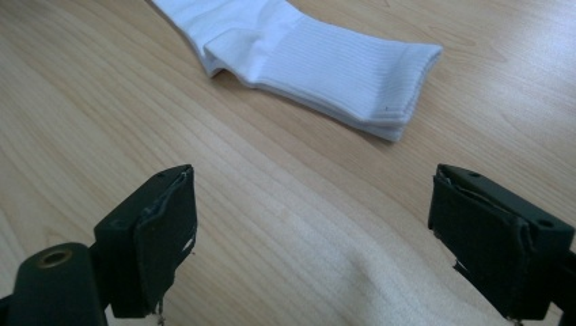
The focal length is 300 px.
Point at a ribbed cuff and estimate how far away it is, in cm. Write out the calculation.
Pixel: (340, 67)
Edge pixels: (269, 57), (419, 90)
Size in the image = √((419 − 269)² + (90 − 57)²) = 154 px
Physical size ≈ 9.8 cm
Distance from the camera = focal length × physical size ÷ size in the image = 300 × 9.8 ÷ 154 = 19.1 cm
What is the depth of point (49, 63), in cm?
21.7
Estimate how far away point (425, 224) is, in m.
0.157
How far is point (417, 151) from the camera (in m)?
0.179
